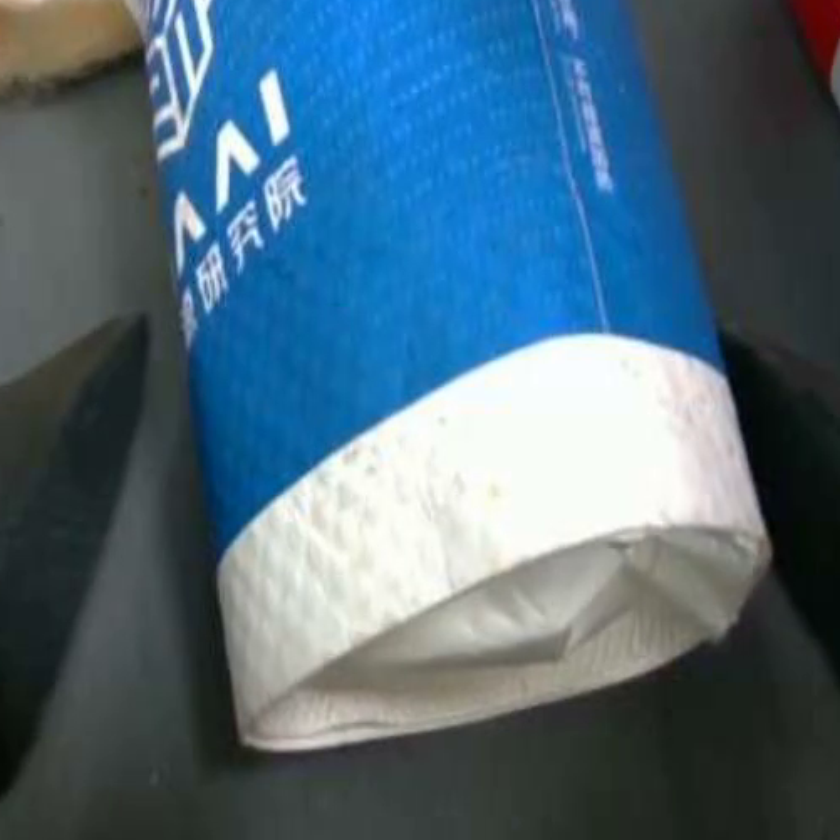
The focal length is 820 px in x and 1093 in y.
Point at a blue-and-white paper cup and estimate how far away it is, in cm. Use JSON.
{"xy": [482, 490], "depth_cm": 7.8}
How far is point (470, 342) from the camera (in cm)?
8.1
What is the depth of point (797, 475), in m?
0.102
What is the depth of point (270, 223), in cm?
9.6
